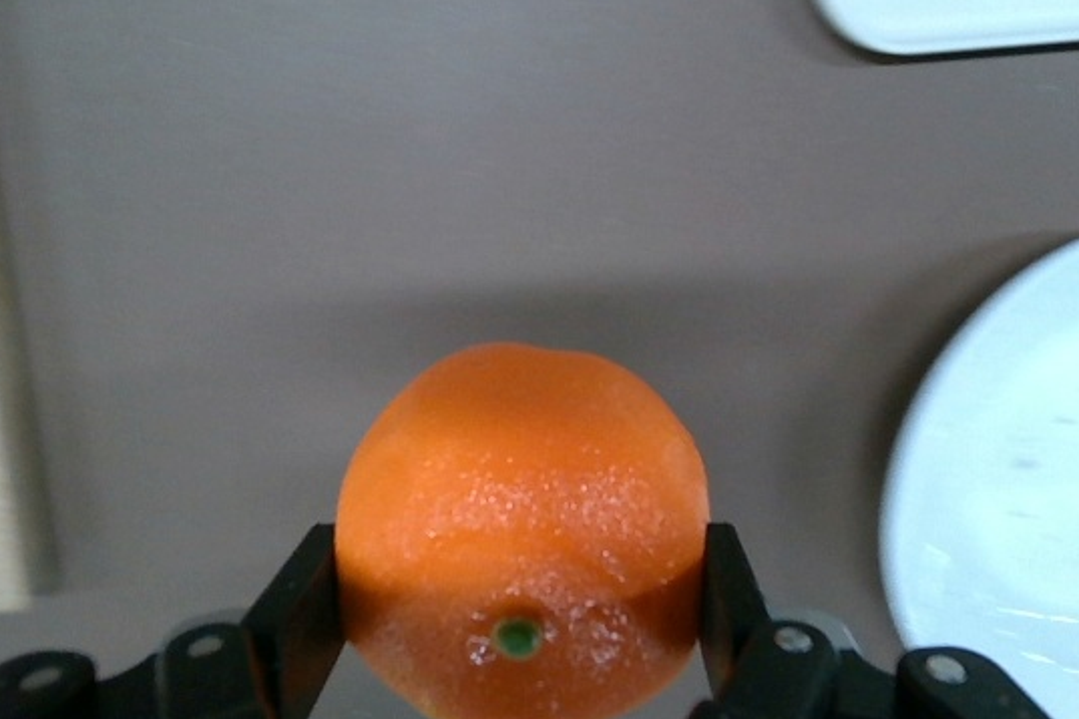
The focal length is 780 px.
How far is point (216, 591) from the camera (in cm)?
29.4
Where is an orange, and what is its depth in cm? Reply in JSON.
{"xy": [521, 509], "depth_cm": 12.9}
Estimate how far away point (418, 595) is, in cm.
12.9
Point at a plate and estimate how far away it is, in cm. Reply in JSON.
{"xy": [1043, 505], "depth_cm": 32.3}
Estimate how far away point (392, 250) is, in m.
0.281
